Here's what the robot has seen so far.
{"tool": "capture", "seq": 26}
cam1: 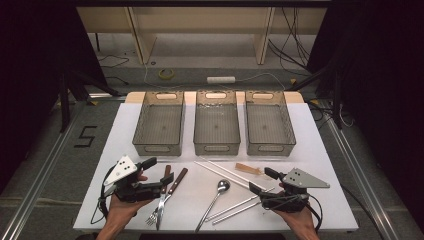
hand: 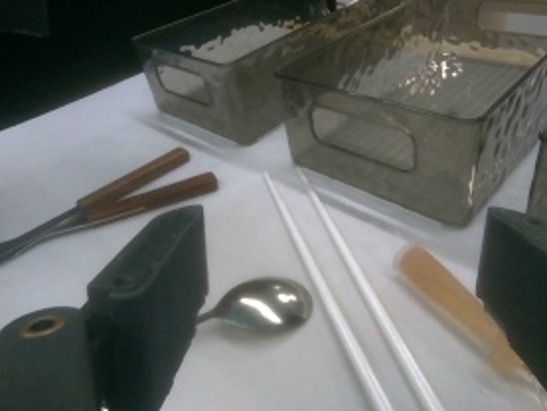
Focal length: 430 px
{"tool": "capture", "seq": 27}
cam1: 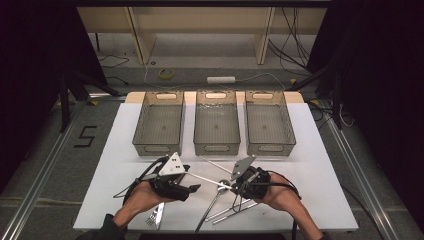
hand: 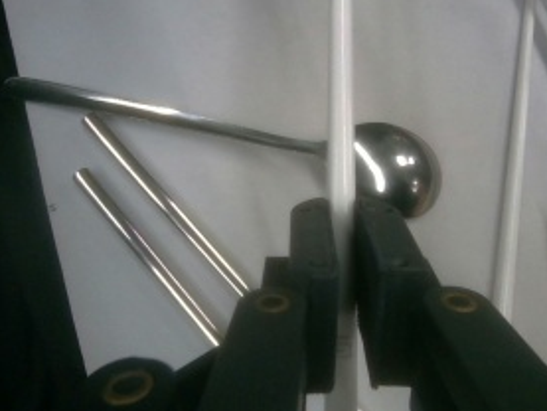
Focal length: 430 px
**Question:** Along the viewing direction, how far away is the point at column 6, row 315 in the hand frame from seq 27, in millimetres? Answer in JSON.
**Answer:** {"answer_mm": 218}

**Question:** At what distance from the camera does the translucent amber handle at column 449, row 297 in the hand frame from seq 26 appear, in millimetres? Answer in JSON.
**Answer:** {"answer_mm": 208}

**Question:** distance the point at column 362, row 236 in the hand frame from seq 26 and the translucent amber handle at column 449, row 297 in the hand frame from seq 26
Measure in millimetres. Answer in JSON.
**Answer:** {"answer_mm": 74}

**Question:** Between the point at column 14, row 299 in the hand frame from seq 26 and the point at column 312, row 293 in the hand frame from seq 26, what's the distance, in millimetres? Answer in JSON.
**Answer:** {"answer_mm": 190}

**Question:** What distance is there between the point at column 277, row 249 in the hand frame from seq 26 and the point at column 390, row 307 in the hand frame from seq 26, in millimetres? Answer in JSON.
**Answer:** {"answer_mm": 82}

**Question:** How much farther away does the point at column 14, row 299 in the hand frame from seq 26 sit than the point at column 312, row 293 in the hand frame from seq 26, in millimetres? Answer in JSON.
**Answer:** {"answer_mm": 39}

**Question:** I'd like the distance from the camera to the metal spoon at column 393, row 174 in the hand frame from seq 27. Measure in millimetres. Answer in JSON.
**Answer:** {"answer_mm": 167}

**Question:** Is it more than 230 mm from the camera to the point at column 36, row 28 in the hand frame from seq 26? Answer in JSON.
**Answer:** {"answer": true}

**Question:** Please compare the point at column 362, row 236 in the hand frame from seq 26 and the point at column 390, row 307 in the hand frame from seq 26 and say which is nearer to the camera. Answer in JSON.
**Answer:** {"answer": "point at column 390, row 307 in the hand frame from seq 26"}

